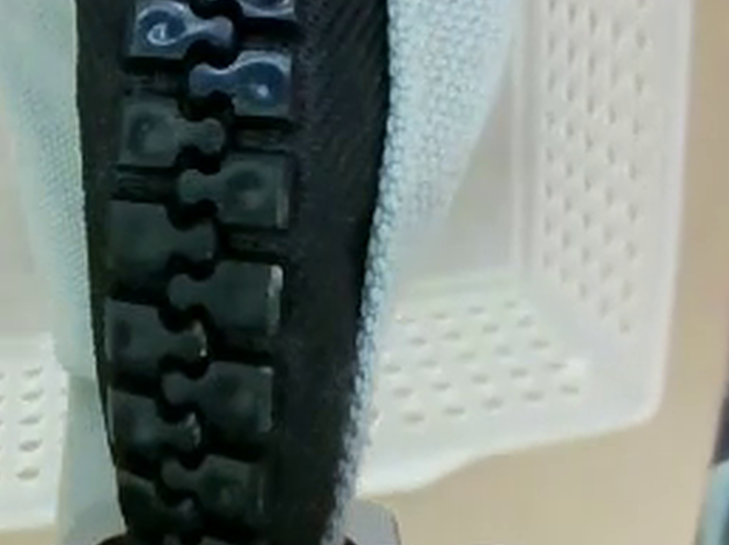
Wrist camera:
Length of the straight line joining the surface at <493, 238> and the surface at <600, 74>?
76 millimetres
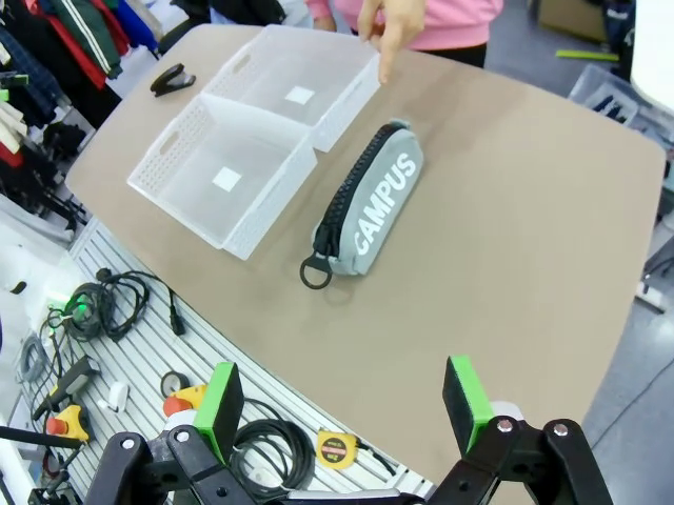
Length of the straight line joining the surface at <630, 57> and the surface at <59, 452>?
2563 millimetres
